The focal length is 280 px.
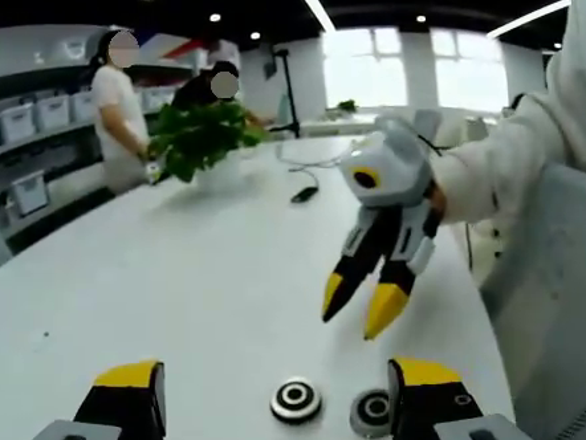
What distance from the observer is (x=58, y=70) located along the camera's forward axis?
137.9 centimetres

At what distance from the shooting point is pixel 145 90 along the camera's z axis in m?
2.28

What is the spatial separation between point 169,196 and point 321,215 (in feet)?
1.90

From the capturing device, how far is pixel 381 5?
330.4 centimetres

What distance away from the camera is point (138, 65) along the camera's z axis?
2.16 metres

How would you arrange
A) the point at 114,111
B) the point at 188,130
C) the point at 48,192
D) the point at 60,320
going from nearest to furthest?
the point at 60,320
the point at 188,130
the point at 114,111
the point at 48,192

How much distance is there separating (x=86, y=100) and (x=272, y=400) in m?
2.41

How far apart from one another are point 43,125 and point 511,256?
2411 millimetres

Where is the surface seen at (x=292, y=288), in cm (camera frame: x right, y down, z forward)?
(0.0, 9.2, 37.1)

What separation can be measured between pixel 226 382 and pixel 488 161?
0.37 metres

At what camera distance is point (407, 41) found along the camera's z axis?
13.103ft

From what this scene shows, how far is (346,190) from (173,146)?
1.611 feet

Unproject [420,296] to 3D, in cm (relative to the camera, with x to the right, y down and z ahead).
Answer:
(16.3, 9.4, 32.1)

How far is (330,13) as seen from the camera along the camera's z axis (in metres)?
3.72

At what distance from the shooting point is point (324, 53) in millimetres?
4515

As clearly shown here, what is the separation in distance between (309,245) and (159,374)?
395 millimetres

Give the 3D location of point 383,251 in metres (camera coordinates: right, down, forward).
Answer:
(0.098, 0.033, 0.291)

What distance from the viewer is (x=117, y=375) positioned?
0.256 ft

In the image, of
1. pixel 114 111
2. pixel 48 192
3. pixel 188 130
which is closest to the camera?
pixel 188 130

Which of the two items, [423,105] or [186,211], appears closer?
[186,211]

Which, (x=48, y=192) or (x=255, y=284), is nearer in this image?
(x=255, y=284)

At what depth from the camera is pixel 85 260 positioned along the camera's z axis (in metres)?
0.51
